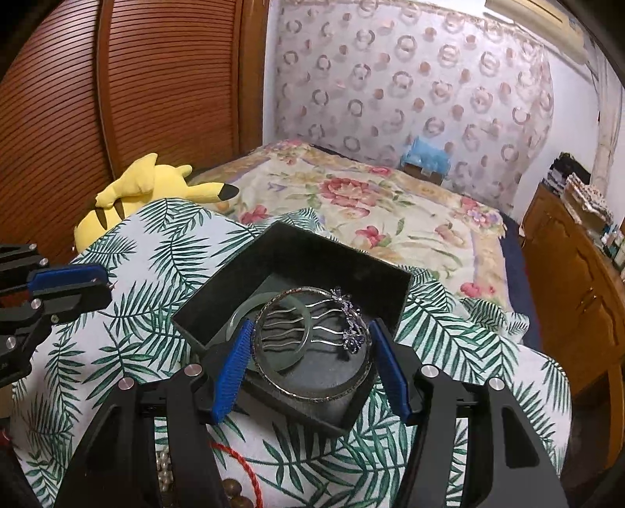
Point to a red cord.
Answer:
(249, 471)

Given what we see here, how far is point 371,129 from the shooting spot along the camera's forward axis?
65.75 inches

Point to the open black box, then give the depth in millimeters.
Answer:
(287, 244), 216 millimeters

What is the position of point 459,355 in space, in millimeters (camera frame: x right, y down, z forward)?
(138, 85, 181)

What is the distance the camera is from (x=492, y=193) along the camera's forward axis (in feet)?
4.726

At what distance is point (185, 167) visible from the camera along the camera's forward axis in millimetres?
740

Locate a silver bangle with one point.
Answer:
(313, 393)

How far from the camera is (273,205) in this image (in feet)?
2.781

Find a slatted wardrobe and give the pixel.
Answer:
(117, 78)

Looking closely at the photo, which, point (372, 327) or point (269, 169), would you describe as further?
point (269, 169)

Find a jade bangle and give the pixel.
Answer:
(244, 311)

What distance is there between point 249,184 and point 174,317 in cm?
86.4

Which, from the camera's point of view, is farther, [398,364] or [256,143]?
[256,143]

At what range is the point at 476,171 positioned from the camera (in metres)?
1.436

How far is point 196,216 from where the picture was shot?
30.9 cm

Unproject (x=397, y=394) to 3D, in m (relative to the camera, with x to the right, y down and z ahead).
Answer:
(0.031, 0.047, 0.073)

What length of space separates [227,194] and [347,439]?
0.696 m

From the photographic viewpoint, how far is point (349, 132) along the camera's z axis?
176.7 cm

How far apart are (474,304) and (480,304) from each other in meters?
0.019

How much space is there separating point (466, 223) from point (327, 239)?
3.274 ft

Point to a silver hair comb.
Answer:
(346, 310)

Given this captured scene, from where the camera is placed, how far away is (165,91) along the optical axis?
64.2 centimetres

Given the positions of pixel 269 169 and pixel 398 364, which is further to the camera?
pixel 269 169
